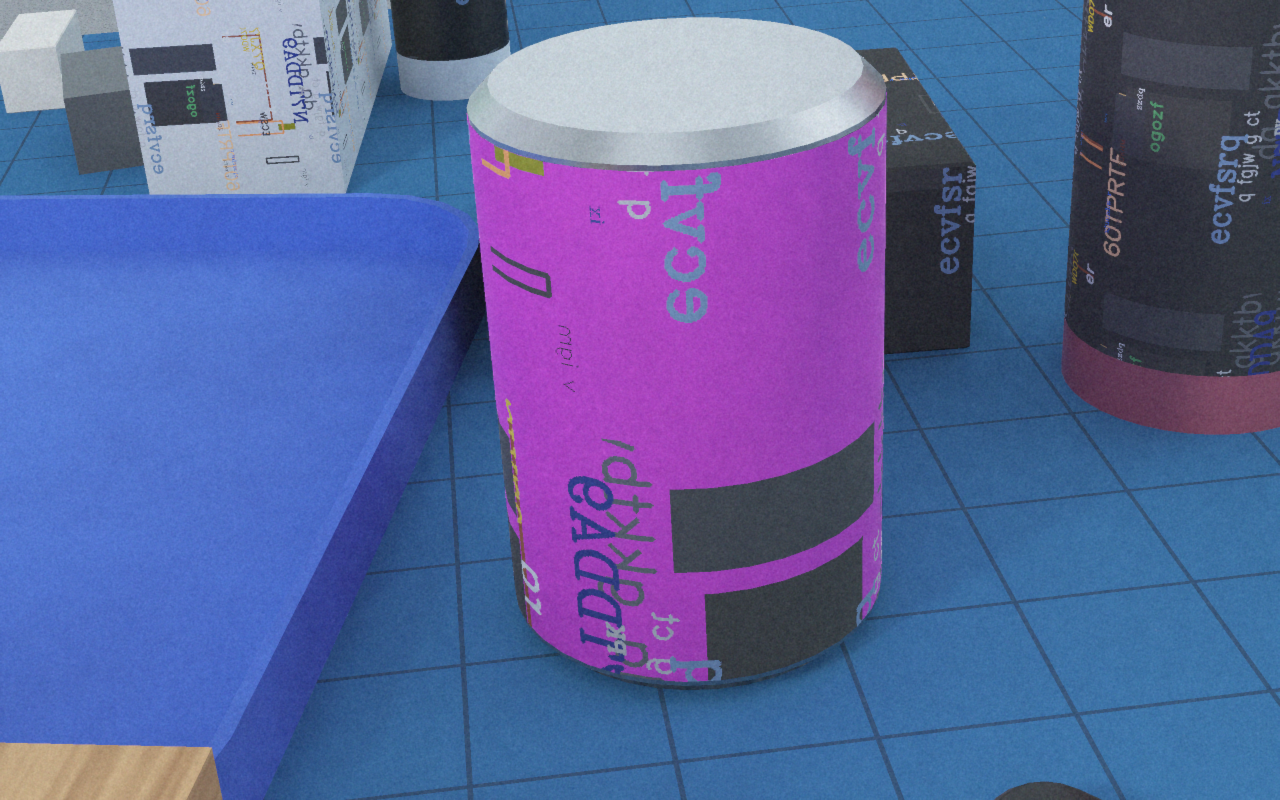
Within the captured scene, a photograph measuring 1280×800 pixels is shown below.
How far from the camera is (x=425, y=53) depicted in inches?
25.82

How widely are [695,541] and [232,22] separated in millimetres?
305

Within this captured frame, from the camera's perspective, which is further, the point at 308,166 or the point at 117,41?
the point at 117,41

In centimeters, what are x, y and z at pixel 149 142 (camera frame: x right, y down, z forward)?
(-15.5, -8.2, 57.0)

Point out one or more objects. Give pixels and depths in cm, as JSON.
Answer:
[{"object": "can", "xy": [687, 341], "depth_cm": 30.0}]

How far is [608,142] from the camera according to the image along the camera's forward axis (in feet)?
0.948

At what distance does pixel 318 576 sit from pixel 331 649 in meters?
0.018

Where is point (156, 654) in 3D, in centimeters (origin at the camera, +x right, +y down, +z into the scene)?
(-9.5, 5.0, 35.3)

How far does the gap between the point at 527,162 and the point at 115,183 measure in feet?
1.136

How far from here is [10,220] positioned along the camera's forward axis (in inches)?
21.26

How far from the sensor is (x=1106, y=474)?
0.400 meters

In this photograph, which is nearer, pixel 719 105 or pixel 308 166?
pixel 719 105

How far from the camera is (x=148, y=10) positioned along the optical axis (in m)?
0.550

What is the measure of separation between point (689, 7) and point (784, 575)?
47.4 centimetres

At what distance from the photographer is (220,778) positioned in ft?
0.979

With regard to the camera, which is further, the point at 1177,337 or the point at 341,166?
the point at 341,166

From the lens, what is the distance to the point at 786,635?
13.06 inches

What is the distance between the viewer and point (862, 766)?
1.038 ft
